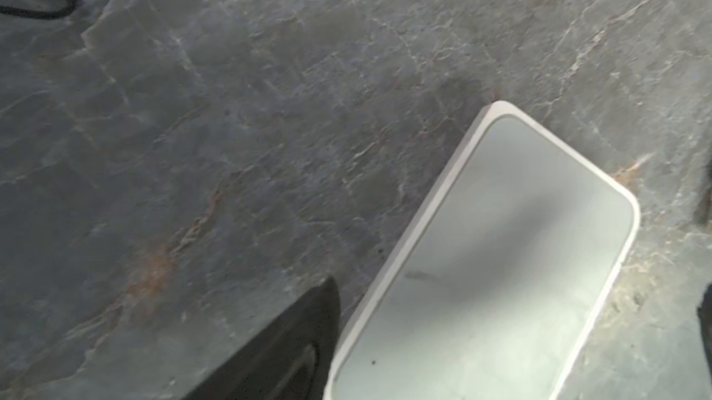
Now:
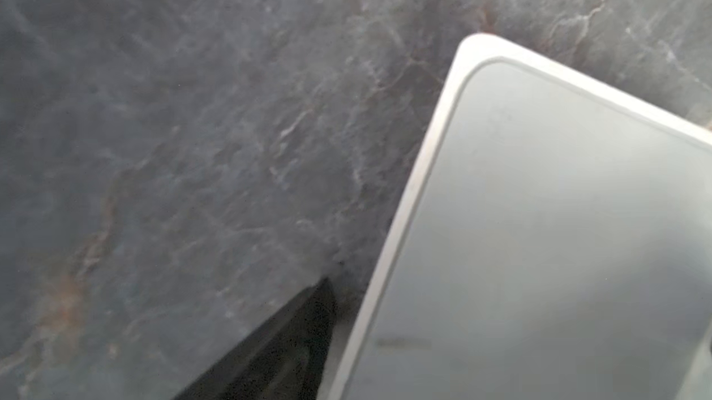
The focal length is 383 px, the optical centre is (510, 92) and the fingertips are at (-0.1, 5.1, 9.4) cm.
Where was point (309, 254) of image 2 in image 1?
[358, 243]
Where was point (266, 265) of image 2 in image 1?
[325, 249]
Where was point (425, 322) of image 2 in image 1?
[438, 266]
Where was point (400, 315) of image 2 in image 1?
[424, 260]
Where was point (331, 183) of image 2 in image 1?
[382, 192]
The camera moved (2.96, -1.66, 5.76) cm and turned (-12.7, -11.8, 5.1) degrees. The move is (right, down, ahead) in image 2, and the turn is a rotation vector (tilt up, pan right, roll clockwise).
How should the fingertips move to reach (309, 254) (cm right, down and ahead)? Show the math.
Same point in image 1: (358, 243)
Lens distortion: small
Corrected for the turn = (358, 243) rotated by (12.7, 11.8, -5.1) degrees = (459, 154)
Shift in x = 459 − 309 = 150 px
Pixels from centre = 459 − 510 = -51 px
Depth = (focal length × move right − pixels from centre × move ahead) / shift = (383 × 2.96 − (-51) × 5.76) / 150 = (1133.68 − (-293.76)) / 150 = 1427.44 / 150 = 9.5 cm
Right of the camera ≈ -5.0 cm
Down from the camera ≈ 3.7 cm
Offset = (right, down, depth) − fingertips = (-5.0, 3.7, 9.5) − (-0.1, 5.1, 9.4) = (-4.9, -1.4, 0.1) cm
Is that point where the fingertips would close? maybe
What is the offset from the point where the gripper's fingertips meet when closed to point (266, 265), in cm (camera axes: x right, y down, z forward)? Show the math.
Same point in image 1: (325, 249)
Lens distortion: small
Corrected for the turn = (325, 249) rotated by (12.7, 11.8, -5.1) degrees = (432, 160)
Shift in x = 432 − 266 = 166 px
Pixels from centre = 432 − 510 = -78 px
Depth = (focal length × move right − pixels from centre × move ahead) / shift = (383 × 2.96 − (-78) × 5.76) / 166 = (1133.68 − (-449.28)) / 166 = 1582.96 / 166 = 9.5 cm
Right of the camera ≈ -6.1 cm
Down from the camera ≈ 4.0 cm
Offset = (right, down, depth) − fingertips = (-6.1, 4.0, 9.5) − (-0.1, 5.1, 9.4) = (-6.0, -1.1, 0.1) cm
Is that point where the fingertips would close? no
